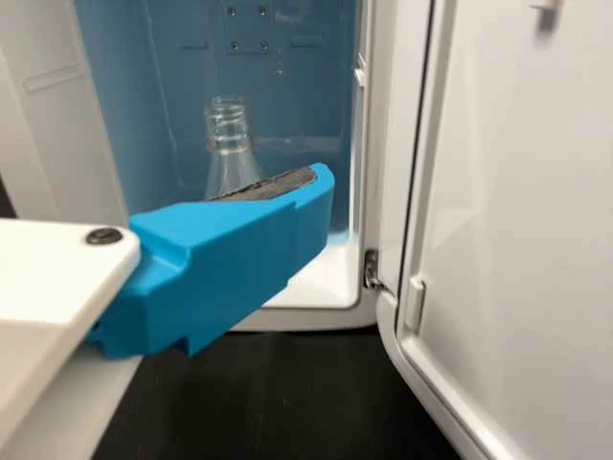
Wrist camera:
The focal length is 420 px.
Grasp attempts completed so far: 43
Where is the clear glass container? It is inside the white cabinet with the blue interior.
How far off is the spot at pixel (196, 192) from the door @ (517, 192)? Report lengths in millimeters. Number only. 395
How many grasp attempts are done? 43 grasp attempts
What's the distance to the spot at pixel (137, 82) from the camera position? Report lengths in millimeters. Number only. 404
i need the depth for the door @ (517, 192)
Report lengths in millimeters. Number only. 171
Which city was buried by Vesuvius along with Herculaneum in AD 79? Pompeii was buried by the eruption of Vesuvius in AD 79.
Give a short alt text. Blue gripper finger before an open white cabinet
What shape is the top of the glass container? A narrow neck with sloping shoulders
